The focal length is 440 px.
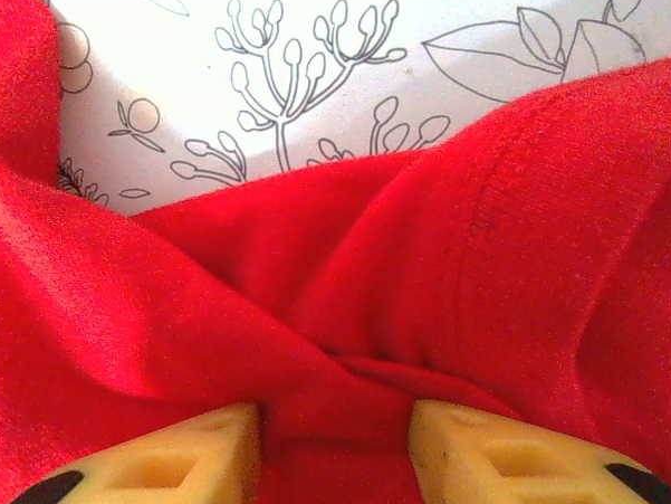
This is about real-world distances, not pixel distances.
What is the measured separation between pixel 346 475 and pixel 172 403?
40 millimetres

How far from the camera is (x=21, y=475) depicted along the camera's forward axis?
0.092m

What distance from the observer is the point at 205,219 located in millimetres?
87

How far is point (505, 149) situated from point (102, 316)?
80 millimetres

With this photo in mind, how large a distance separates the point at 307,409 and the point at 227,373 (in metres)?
0.018

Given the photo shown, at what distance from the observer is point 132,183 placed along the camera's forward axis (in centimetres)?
9.1

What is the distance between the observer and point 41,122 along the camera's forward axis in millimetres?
86

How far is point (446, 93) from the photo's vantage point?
3.22 inches

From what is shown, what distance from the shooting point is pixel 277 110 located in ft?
0.280

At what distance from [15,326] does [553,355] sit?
10.6cm

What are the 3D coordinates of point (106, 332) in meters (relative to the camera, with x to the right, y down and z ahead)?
(-0.044, 0.015, 0.083)

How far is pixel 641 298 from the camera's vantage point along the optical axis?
7.8 cm

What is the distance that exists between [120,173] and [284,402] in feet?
0.191

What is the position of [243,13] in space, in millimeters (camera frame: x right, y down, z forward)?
(-18, -45, 83)

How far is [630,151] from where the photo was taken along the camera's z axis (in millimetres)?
72

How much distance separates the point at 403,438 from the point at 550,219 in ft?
0.174

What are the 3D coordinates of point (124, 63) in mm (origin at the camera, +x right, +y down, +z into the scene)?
(-42, -38, 87)

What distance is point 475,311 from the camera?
3.14 inches
